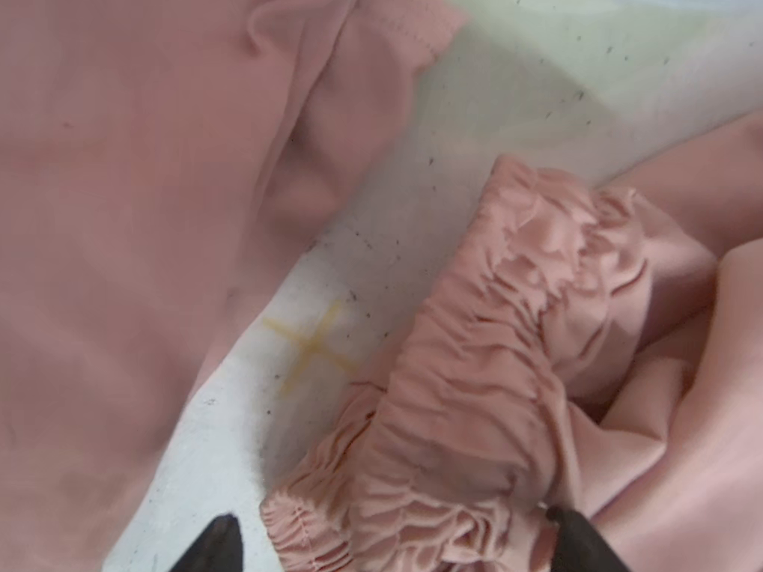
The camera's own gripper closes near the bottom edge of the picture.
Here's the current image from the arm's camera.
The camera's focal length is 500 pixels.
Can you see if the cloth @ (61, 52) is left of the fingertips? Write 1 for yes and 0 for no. 1
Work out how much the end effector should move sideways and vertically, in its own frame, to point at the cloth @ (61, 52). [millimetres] left 63mm / up 78mm
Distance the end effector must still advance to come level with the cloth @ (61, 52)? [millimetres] 41mm
